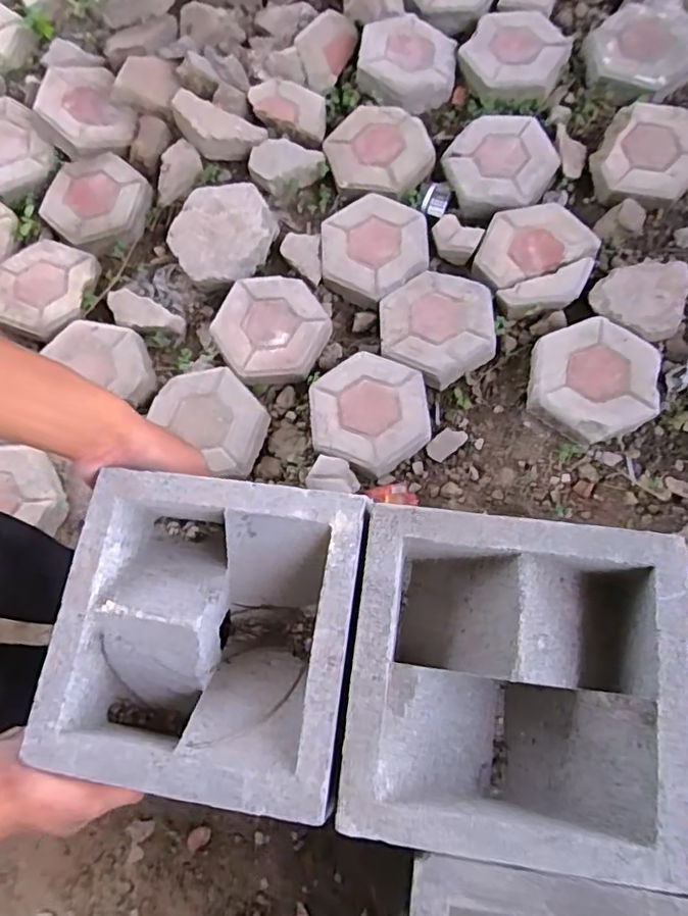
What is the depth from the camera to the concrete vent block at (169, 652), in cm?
41.4
